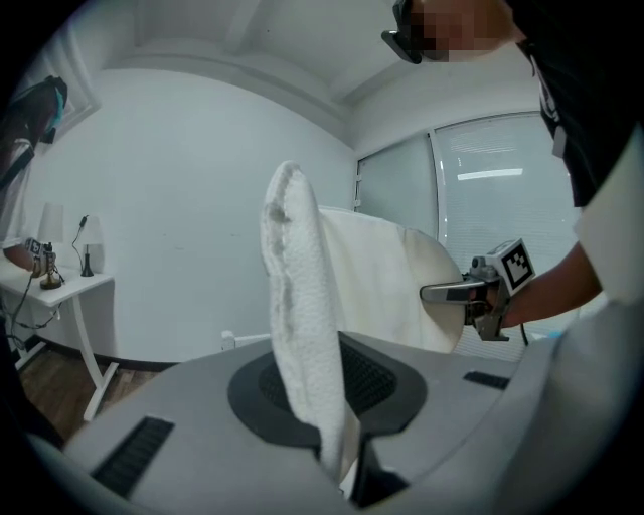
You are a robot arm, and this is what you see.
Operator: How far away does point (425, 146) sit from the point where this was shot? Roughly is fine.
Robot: ~1.1 meters.
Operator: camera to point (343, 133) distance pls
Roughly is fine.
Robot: ~1.9 meters.
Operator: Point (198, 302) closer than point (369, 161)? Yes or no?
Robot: Yes.
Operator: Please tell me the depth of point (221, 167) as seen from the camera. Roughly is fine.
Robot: ~1.0 meters.
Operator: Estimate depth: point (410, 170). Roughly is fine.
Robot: ~1.2 meters.
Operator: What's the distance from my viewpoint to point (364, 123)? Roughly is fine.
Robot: ~1.6 meters.
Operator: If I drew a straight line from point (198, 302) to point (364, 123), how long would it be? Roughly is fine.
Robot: ~2.7 meters.
